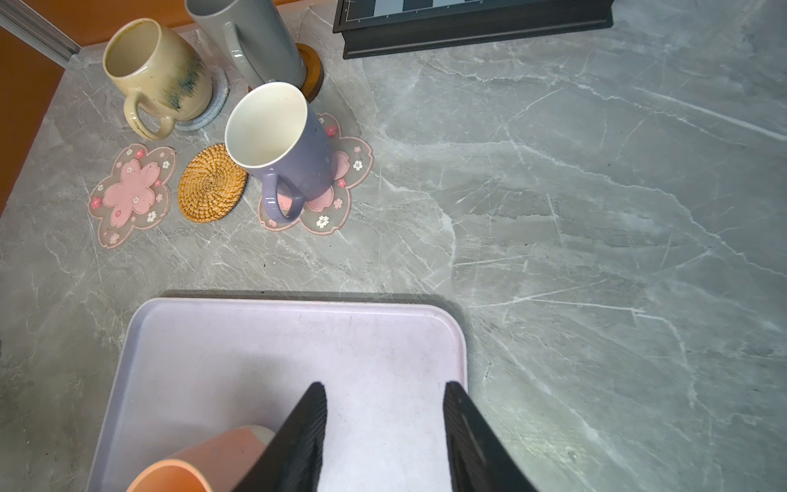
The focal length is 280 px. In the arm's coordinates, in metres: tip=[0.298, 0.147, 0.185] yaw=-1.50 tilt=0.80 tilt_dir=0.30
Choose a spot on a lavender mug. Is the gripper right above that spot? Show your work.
Lavender mug: at (274, 134)
Where the gripper would land: (430, 359)
Gap right in the image ≈ -0.157 m
Gap up in the image ≈ 0.218 m
Image right, in the arm's axes = (cos(yaw), sin(yaw)) = (cos(-1.50), sin(-1.50)) = (0.071, -0.997)
Image up, in the arm's axes = (-sin(yaw), cos(yaw)) = (0.997, 0.071)
Move = gap right × image right + gap up × image up = -0.157 × (0.071, -0.997) + 0.218 × (0.997, 0.071) = (0.206, 0.172) m
Goal = tip + move = (0.298, 0.147) + (0.206, 0.172) = (0.504, 0.319) m
Length of the move = √(0.206² + 0.172²) = 0.268 m
Lined up (within 0.02 m)? 0.268 ≥ 0.02, so no
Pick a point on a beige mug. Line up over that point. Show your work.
Beige mug: at (154, 65)
Where the gripper would land: (430, 359)
Gap right in the image ≈ -0.297 m
Gap up in the image ≈ 0.297 m
Image right, in the arm's axes = (cos(yaw), sin(yaw)) = (cos(-1.50), sin(-1.50)) = (0.071, -0.997)
Image up, in the arm's axes = (-sin(yaw), cos(yaw)) = (0.997, 0.071)
Move = gap right × image right + gap up × image up = -0.297 × (0.071, -0.997) + 0.297 × (0.997, 0.071) = (0.275, 0.317) m
Goal = tip + move = (0.298, 0.147) + (0.275, 0.317) = (0.573, 0.464) m
Length of the move = √(0.275² + 0.317²) = 0.420 m
Lined up before the move (within 0.02 m)? 0.420 ≥ 0.02, so no
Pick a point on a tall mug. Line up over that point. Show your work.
Tall mug: at (242, 24)
Where the gripper would land: (430, 359)
Gap right in the image ≈ -0.164 m
Gap up in the image ≈ 0.296 m
Image right, in the arm's axes = (cos(yaw), sin(yaw)) = (cos(-1.50), sin(-1.50)) = (0.071, -0.997)
Image up, in the arm's axes = (-sin(yaw), cos(yaw)) = (0.997, 0.071)
Move = gap right × image right + gap up × image up = -0.164 × (0.071, -0.997) + 0.296 × (0.997, 0.071) = (0.283, 0.185) m
Goal = tip + move = (0.298, 0.147) + (0.283, 0.185) = (0.581, 0.332) m
Length of the move = √(0.283² + 0.185²) = 0.338 m
Lined up before the move (within 0.02 m)? 0.338 ≥ 0.02, so no
